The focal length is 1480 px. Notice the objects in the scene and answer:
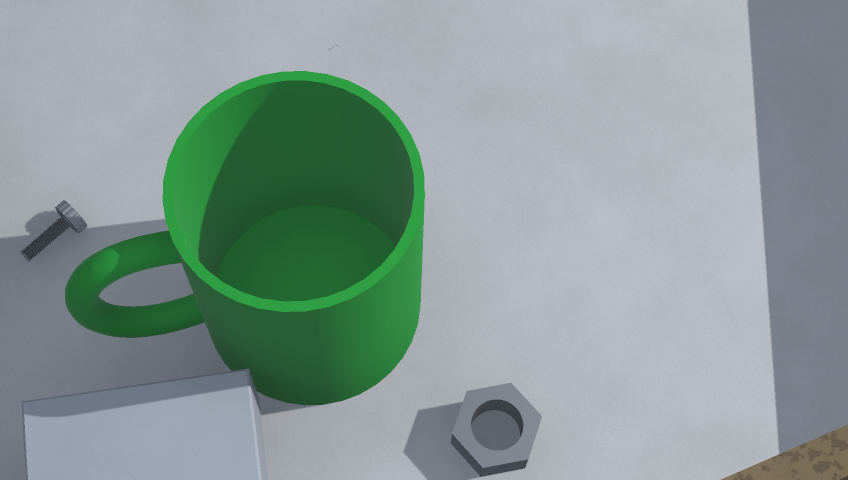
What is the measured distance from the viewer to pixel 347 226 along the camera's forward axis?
1.669 ft

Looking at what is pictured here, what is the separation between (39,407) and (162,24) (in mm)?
159

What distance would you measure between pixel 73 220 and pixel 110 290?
0.027 m

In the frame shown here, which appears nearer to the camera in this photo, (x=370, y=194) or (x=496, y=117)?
(x=370, y=194)

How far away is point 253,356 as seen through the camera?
17.64 inches

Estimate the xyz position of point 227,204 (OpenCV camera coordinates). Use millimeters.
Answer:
(-63, -11, 477)

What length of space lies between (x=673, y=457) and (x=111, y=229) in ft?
0.674

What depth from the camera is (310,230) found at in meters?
0.508

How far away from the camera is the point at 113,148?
0.522 metres

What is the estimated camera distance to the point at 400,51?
0.538 metres

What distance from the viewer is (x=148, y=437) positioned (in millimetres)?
448

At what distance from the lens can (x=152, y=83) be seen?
532mm

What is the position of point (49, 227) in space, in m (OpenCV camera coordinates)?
(-0.128, -0.004, 0.504)

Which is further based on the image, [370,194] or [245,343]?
[370,194]

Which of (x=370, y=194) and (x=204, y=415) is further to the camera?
(x=370, y=194)

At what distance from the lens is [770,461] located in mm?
362

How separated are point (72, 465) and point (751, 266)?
0.772 ft
